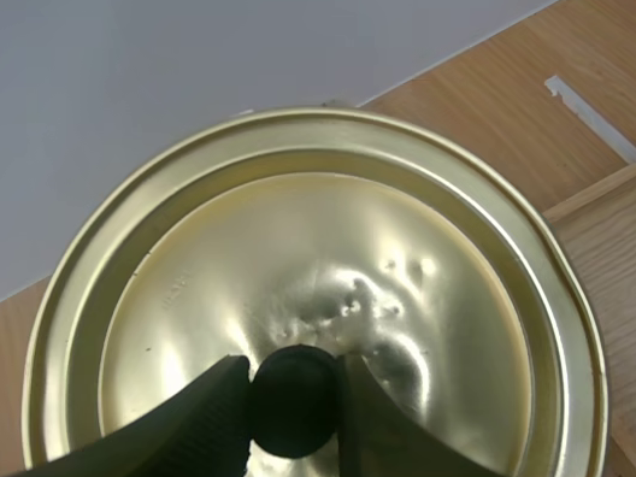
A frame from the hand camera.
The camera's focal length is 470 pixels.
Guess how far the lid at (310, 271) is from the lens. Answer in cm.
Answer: about 14.7 cm
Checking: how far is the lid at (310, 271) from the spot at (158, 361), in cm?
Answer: about 5.5 cm
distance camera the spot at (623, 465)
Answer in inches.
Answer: about 8.2 in
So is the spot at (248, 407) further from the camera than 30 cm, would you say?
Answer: nope
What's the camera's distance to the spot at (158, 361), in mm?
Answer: about 148 mm
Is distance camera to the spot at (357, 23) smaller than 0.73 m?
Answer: yep
